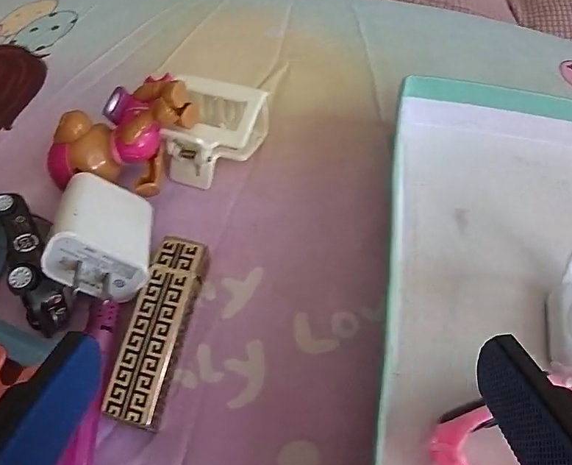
1. Q: distance between the jointed pup figurine at pixel [116, 140] and the spot at pixel [206, 299]?
8.1 centimetres
2. Roughly how far is the gold key-pattern lighter at pixel [153, 332] from the spot at pixel [5, 126] in the actual scene?
17.8 centimetres
3. Determine whether the translucent pink stick at pixel [83, 449] or the gold key-pattern lighter at pixel [153, 332] is closer to the camera.
the translucent pink stick
